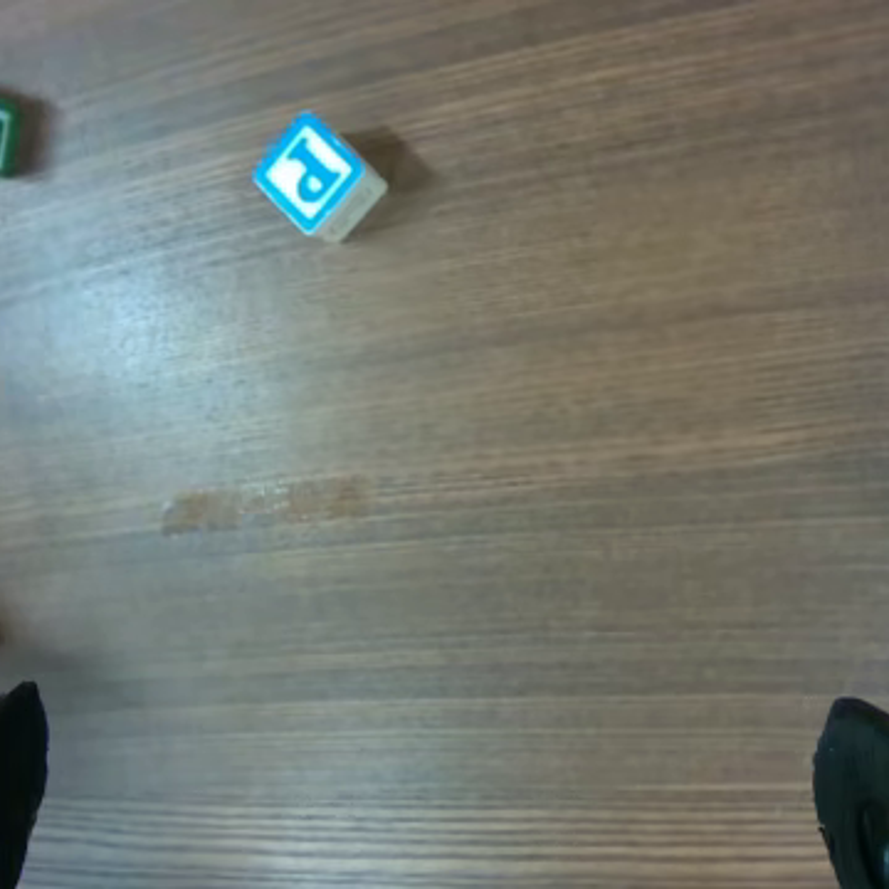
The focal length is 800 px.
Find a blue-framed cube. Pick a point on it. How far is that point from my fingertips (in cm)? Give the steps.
Where the fingertips would meet: pixel (430, 736), depth ≈ 9.5 cm
Blue-framed cube: pixel (322, 183), depth ≈ 26.7 cm
Forward = object depth − fingertip depth = 26.7 − 9.5 = 17.2 cm
Right of the fingertips ≈ -3.6 cm
Down from the fingertips ≈ -12.1 cm
Straight-line distance = √(forward² + right² + down²) = √(17.2² + (-3.6)² + (-12.1)²) = 21.3 cm
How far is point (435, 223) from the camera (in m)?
0.290
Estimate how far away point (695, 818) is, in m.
0.297
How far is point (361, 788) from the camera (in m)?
0.327
